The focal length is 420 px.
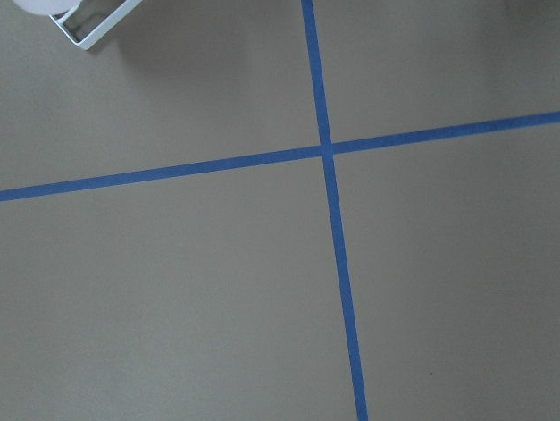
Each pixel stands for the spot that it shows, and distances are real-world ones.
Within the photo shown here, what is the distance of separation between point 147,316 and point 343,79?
0.933 feet

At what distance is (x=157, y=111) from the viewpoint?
0.38 m

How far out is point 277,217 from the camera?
383 millimetres

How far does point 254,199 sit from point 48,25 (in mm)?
248

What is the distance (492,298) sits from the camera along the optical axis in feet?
1.24

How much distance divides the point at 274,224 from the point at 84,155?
188mm

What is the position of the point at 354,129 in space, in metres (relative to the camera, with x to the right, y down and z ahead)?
(0.067, -0.073, 0.375)

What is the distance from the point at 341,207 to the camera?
38.0 cm

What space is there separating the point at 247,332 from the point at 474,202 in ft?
0.79

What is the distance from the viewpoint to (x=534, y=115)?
36.7 cm

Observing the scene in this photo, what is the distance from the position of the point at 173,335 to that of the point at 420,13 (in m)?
0.37

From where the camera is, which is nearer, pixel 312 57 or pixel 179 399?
pixel 312 57

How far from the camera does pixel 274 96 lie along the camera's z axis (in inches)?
14.81

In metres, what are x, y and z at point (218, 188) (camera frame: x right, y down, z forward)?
(-0.057, -0.021, 0.383)

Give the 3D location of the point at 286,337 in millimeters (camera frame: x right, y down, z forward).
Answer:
(6, 119, 389)

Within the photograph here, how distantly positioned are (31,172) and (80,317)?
0.14 meters

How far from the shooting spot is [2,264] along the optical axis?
0.40 m

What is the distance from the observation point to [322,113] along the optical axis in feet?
1.23

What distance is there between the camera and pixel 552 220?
372 millimetres
